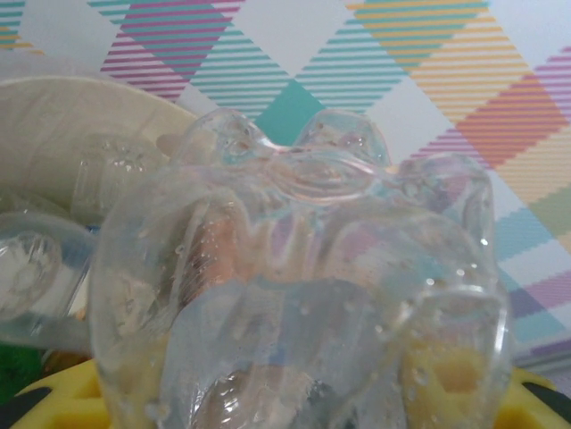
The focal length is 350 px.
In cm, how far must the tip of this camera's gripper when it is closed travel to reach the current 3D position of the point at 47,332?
12.8

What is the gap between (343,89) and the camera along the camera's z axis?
1.294ft

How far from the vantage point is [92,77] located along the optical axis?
0.247 metres

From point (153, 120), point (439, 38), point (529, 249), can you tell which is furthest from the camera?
point (529, 249)

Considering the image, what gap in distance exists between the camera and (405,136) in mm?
425

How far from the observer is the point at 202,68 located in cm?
39.6

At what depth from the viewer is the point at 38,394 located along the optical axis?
60 millimetres

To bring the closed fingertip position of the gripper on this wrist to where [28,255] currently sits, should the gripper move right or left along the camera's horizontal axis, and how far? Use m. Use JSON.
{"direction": "left", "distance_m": 0.122}

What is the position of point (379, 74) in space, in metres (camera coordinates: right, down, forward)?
(0.108, -0.153, 0.378)

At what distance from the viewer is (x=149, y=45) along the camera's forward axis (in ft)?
1.259

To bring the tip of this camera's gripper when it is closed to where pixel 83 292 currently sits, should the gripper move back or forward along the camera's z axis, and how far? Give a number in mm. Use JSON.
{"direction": "forward", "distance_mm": 74}

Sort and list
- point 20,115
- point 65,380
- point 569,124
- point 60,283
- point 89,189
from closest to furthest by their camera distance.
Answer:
point 65,380 → point 60,283 → point 20,115 → point 89,189 → point 569,124

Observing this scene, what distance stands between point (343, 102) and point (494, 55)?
0.158 m

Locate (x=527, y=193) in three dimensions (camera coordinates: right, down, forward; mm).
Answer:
(329, -30, 461)

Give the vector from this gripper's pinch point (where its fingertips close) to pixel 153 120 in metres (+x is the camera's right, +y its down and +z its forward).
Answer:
(-0.110, -0.117, 0.207)

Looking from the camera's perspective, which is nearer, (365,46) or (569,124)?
(365,46)

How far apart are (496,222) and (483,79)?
0.737 ft

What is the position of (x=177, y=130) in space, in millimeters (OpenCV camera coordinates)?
(-93, -76, 314)

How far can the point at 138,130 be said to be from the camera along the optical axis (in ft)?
1.000

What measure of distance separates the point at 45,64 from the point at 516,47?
41.2 cm

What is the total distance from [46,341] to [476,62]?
1.406ft

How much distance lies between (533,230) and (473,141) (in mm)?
193

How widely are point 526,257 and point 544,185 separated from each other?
0.147 m

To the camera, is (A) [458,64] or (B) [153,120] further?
(A) [458,64]

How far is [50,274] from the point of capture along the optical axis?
16.4 cm

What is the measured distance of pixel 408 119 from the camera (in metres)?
0.409

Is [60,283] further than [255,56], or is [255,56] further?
[255,56]
